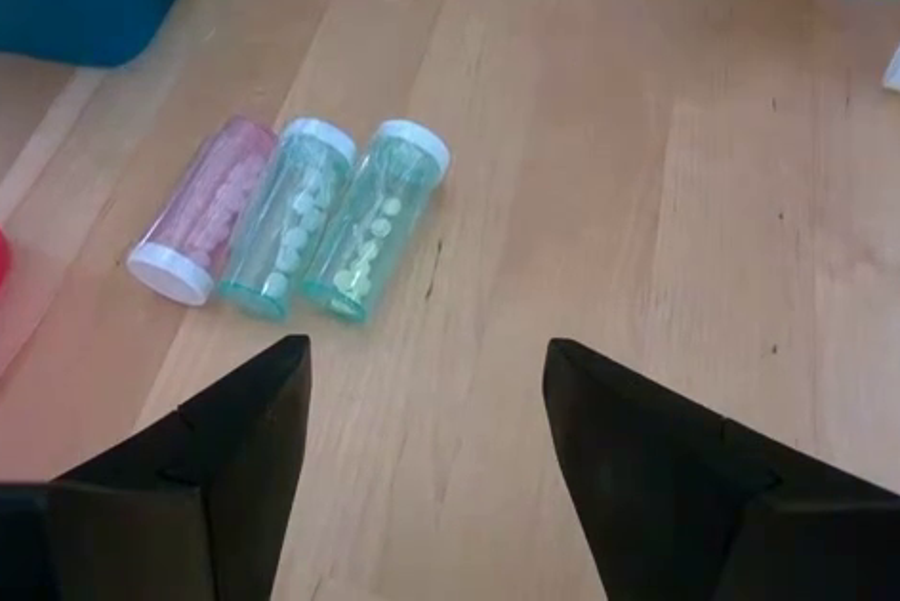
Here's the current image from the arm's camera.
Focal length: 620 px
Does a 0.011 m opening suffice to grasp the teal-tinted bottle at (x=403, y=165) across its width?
No
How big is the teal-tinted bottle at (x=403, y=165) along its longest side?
Approx. 0.065 m
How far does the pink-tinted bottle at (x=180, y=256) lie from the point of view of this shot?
Approx. 0.187 m
